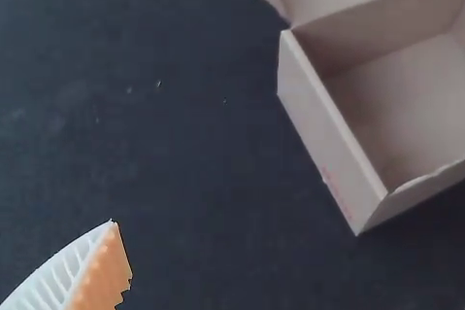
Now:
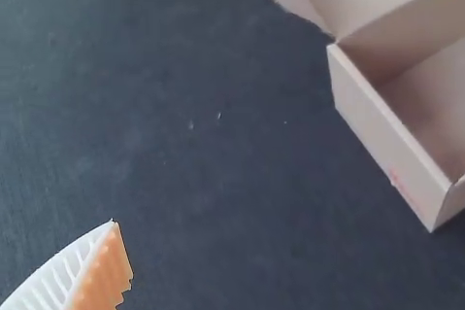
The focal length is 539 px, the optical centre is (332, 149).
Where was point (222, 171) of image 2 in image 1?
[154, 142]
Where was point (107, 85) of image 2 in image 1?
[53, 35]
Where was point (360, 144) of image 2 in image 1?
[297, 135]
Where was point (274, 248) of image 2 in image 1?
[195, 229]
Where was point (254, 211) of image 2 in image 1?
[180, 188]
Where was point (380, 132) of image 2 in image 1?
[320, 128]
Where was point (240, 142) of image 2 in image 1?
[175, 114]
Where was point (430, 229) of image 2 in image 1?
[356, 233]
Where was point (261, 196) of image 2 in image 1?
[189, 174]
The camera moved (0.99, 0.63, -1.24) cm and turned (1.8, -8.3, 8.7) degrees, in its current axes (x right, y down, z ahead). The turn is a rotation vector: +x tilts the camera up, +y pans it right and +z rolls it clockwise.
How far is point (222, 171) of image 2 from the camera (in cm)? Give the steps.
In image 1: (154, 142)
Lens distortion: too large to triangulate
Depth by eye ≈ 42.0 cm
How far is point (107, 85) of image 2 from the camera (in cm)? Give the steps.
In image 1: (53, 35)
Lens distortion: too large to triangulate
Depth by eye ≈ 46.6 cm
